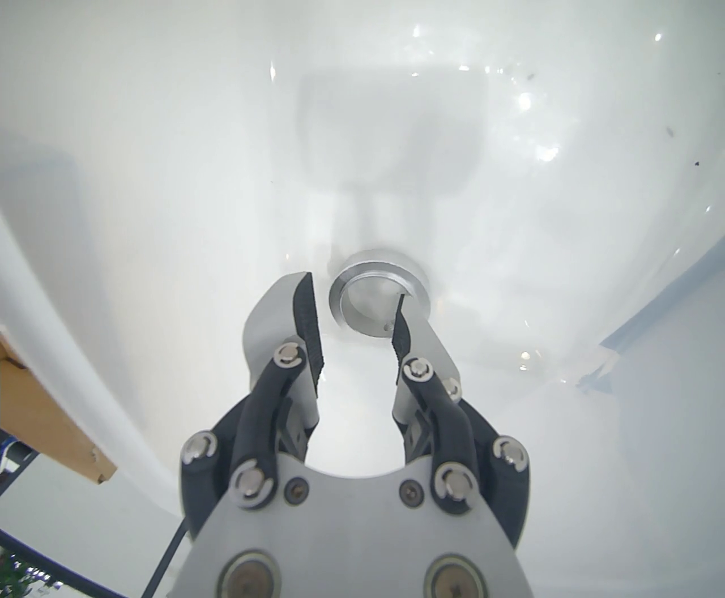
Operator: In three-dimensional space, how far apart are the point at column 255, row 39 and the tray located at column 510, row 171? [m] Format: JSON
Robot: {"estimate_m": 0.109}
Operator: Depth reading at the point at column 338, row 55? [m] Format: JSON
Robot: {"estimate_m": 0.093}
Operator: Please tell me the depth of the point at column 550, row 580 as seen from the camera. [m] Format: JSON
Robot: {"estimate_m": 0.342}
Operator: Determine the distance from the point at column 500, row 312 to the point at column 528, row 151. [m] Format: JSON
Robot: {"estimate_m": 0.073}
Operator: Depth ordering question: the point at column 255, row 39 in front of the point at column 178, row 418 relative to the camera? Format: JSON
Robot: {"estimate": true}
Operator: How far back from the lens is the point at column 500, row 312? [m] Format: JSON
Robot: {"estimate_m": 0.135}
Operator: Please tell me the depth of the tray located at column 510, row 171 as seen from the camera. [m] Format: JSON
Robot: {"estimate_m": 0.102}
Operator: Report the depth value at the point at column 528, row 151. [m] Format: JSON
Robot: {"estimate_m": 0.097}
